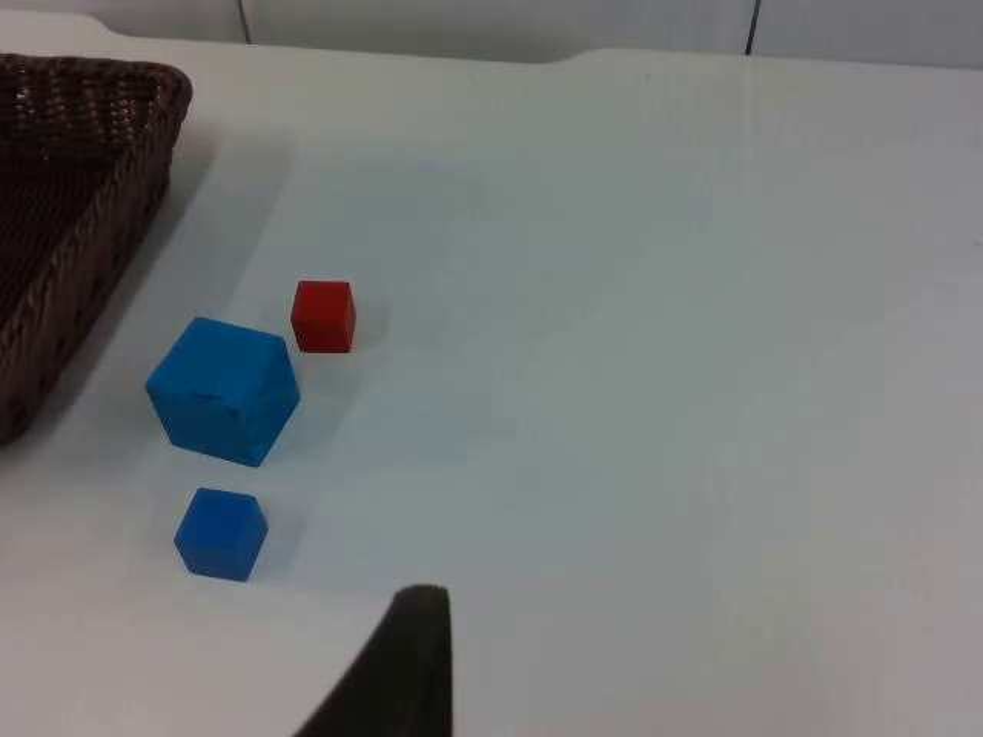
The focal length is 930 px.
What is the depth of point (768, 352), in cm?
54.2
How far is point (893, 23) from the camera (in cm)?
72.6
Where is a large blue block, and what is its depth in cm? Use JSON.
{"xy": [225, 392], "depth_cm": 45.4}
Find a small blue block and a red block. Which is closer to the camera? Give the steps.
Small blue block: at (220, 532), depth ≈ 42.8 cm
Red block: at (324, 315), depth ≈ 52.0 cm
Depths: 42.8 < 52.0
Closer to the camera: small blue block
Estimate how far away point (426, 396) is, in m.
0.519
